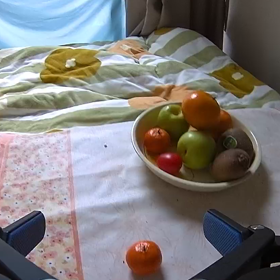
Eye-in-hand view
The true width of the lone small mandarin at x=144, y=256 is 3.7 centimetres.
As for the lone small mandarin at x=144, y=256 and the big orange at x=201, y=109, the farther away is the big orange.
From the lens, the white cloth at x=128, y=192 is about 33.1 centimetres away.
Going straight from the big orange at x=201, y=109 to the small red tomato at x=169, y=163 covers 8.5 centimetres.
